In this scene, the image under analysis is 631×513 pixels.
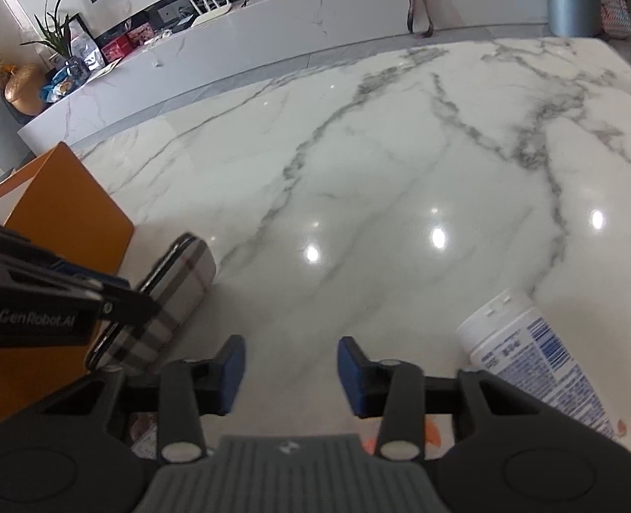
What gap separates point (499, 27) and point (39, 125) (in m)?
2.620

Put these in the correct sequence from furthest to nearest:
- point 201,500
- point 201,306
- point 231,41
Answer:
point 231,41 > point 201,306 > point 201,500

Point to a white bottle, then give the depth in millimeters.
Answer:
(531,354), 140 millimeters

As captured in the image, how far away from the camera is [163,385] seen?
0.081 metres

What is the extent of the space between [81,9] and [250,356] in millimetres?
2214

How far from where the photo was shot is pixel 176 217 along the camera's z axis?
1.062 feet

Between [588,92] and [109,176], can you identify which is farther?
[109,176]

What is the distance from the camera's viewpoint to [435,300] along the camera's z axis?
0.658 feet

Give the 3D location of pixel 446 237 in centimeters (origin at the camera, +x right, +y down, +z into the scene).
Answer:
(8.2, -1.2, 22.3)

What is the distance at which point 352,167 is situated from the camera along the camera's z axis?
290 mm

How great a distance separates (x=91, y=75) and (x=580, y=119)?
219.6 centimetres

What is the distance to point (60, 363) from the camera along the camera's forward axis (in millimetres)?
218

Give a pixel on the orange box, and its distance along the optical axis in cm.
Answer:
(65, 230), 24.9 cm

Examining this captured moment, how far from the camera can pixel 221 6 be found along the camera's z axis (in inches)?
56.13

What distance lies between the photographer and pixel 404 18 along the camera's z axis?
1291mm

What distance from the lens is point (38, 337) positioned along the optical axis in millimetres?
86

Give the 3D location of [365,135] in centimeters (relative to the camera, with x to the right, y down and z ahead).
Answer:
(4.4, -10.4, 31.0)

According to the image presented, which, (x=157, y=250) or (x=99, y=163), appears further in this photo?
(x=99, y=163)

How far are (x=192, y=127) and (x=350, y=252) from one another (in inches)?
12.06
